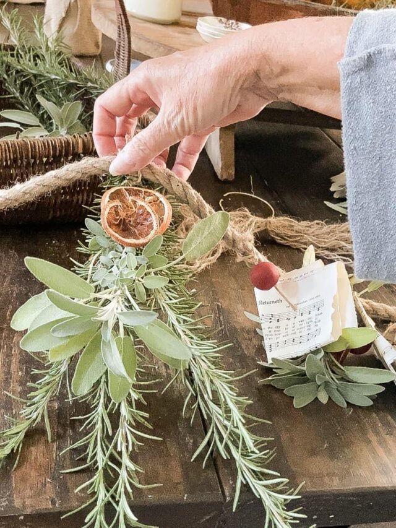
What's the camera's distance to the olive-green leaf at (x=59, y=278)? 653 mm
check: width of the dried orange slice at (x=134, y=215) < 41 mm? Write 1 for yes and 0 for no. 0
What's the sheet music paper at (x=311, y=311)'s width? 75 mm
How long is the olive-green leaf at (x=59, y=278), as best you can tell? 60 mm
